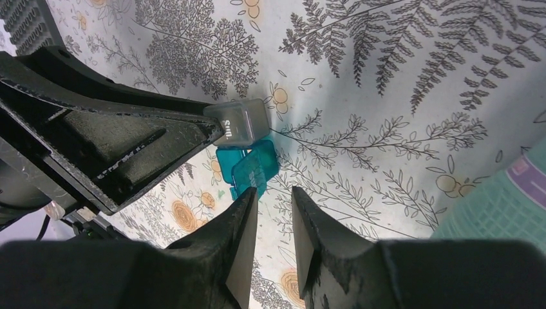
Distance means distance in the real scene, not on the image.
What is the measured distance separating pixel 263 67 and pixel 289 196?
0.09 m

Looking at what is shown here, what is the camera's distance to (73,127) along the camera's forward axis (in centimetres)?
15.9

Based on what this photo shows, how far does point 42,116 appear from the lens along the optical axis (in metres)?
0.15

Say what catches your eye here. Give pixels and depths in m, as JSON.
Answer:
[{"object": "teal lid", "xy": [254, 168], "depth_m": 0.177}]

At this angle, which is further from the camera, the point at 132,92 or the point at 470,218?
the point at 132,92

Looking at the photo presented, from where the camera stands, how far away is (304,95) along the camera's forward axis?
16.8 centimetres

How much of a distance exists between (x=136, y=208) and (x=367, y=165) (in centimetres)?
32.3

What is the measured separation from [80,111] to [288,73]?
0.12m

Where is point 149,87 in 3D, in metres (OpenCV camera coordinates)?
(-0.115, -0.065, 0.254)

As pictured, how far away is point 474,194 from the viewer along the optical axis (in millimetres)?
114

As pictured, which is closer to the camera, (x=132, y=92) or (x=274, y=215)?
(x=132, y=92)

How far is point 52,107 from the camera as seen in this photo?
0.15 metres

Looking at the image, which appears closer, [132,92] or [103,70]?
[132,92]

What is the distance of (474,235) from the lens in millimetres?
106

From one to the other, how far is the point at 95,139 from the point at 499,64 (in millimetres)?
208

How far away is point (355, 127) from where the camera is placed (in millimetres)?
157

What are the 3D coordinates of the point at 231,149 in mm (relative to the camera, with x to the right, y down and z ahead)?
(-30, -5, 190)

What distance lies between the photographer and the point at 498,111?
4.64 inches
